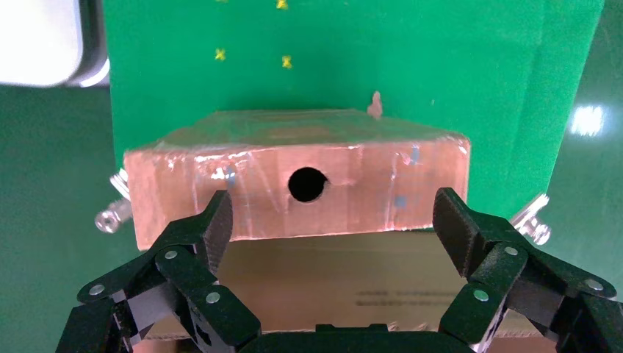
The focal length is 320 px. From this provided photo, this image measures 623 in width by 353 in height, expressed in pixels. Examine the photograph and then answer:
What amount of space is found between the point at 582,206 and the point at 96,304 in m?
0.562

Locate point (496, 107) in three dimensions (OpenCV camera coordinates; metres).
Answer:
(0.227, -0.090, 0.395)

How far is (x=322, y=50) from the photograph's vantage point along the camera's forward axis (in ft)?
1.198

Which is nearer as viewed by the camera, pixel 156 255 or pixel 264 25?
pixel 156 255

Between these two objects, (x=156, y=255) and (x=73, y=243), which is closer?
(x=156, y=255)

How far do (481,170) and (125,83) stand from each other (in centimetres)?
44.9

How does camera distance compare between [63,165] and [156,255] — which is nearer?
[156,255]

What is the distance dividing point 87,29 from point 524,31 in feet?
1.630

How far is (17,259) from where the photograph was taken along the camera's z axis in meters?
0.427

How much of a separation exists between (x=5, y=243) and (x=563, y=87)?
74.5 cm

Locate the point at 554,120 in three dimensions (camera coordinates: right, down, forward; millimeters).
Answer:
(308, -76, 405)

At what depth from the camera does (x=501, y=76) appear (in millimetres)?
384

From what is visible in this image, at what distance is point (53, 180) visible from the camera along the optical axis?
39.8 centimetres

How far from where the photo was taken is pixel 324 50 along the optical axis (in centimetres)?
36.5

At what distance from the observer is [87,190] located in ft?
1.324

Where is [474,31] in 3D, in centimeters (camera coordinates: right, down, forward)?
(18.7, -17.2, 36.8)

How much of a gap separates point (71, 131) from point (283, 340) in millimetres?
434

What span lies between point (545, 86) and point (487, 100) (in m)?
0.075

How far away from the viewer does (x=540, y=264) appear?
98mm

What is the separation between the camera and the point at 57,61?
1.173 feet

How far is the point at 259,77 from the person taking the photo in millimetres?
370
